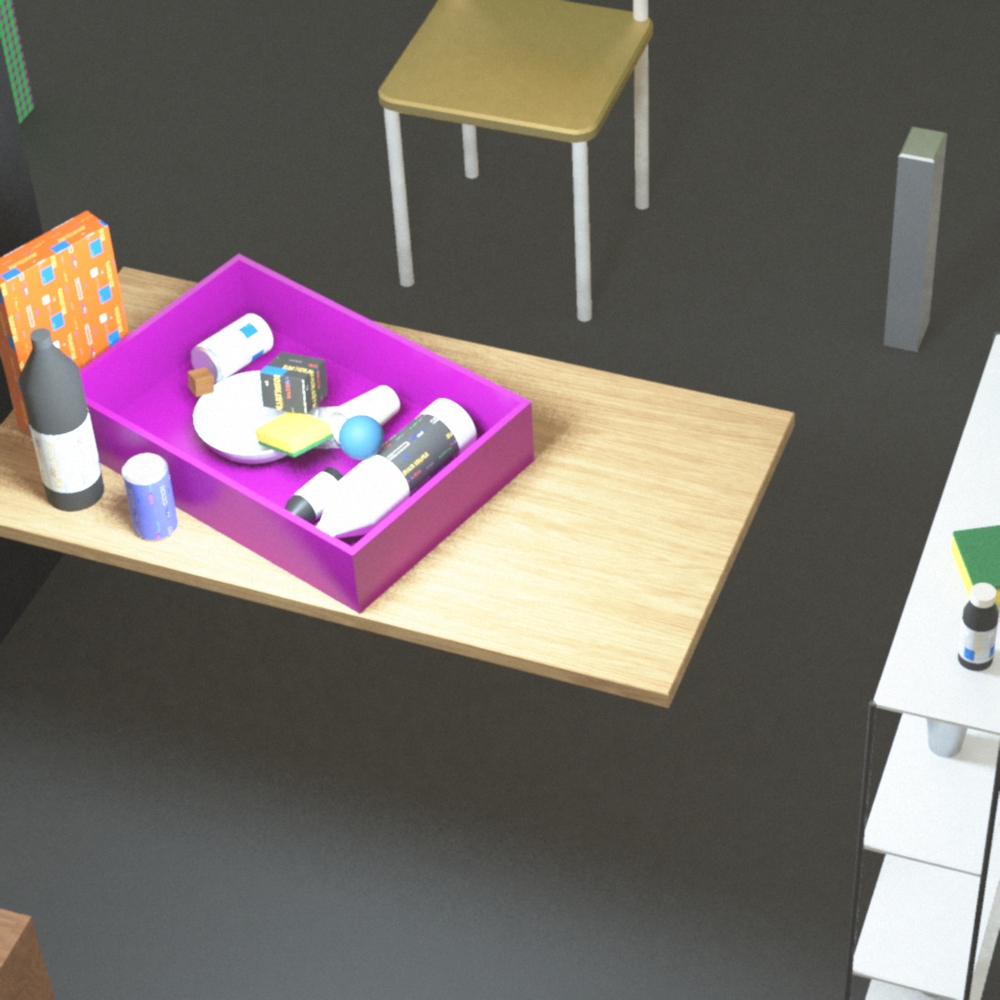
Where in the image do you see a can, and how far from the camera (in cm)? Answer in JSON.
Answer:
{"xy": [233, 347], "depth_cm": 386.4}

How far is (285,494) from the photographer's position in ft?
12.350

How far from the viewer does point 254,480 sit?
3.790m

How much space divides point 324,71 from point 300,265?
2.291 feet

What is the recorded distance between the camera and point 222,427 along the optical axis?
386.1 cm

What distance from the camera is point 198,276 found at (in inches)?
201.97

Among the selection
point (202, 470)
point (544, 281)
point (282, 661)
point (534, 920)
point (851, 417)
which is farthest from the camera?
point (544, 281)

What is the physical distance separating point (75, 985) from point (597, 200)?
2.132m

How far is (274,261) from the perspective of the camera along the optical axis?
5.154 m

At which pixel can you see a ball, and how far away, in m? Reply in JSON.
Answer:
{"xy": [361, 436], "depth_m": 3.656}

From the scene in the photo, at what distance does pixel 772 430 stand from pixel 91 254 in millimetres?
1064

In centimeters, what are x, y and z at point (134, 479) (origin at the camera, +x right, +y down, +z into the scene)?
(-52.9, -3.0, 362.8)

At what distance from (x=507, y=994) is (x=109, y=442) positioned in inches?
40.77

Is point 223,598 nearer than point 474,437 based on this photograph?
No

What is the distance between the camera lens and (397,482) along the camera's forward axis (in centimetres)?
367.0

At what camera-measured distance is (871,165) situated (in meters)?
5.298

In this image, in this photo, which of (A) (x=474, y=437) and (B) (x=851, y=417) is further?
(B) (x=851, y=417)

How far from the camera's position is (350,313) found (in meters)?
3.882

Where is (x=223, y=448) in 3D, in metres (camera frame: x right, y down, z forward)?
(-0.422, -0.079, 3.827)
